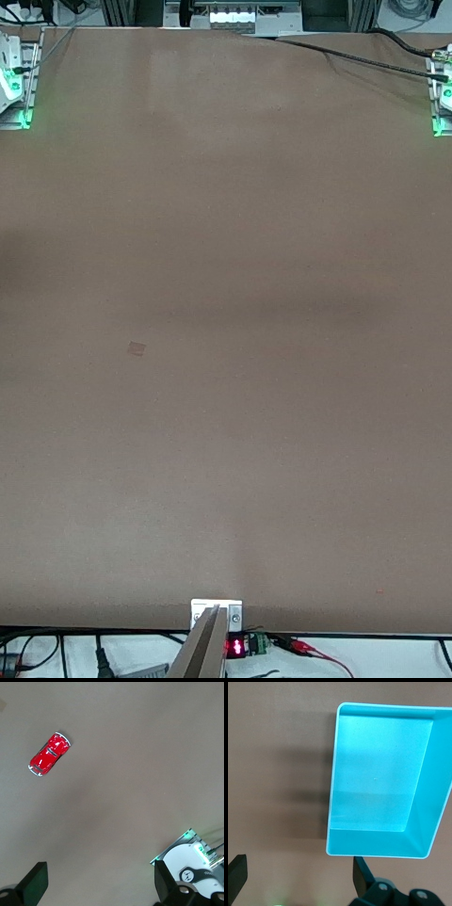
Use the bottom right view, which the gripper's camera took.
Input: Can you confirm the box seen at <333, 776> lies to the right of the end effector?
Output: Yep
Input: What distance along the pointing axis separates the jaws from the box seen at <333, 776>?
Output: Approx. 200 millimeters.
